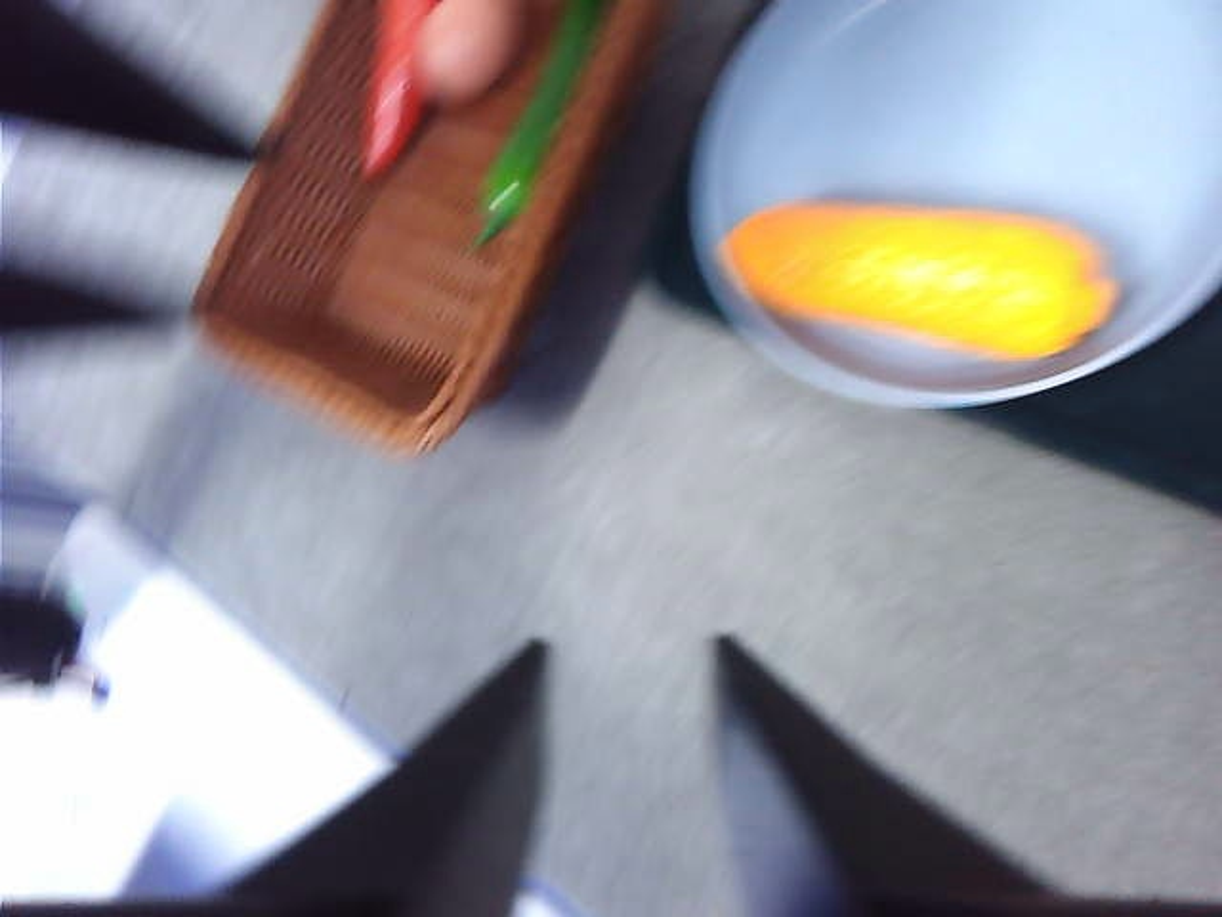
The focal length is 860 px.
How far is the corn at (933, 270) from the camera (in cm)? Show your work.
Physical size ≈ 13.5 cm
Edge pixels: (734, 231), (1112, 306)
Size in pixels = √((1112 − 734)² + (306 − 231)²) = 385 px
Distance = focal length × physical size / size in pixels = 860 × 13.5 / 385 = 30.2 cm
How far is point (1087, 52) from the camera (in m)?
0.317
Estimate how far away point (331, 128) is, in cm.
46.0
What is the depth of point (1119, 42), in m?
0.310
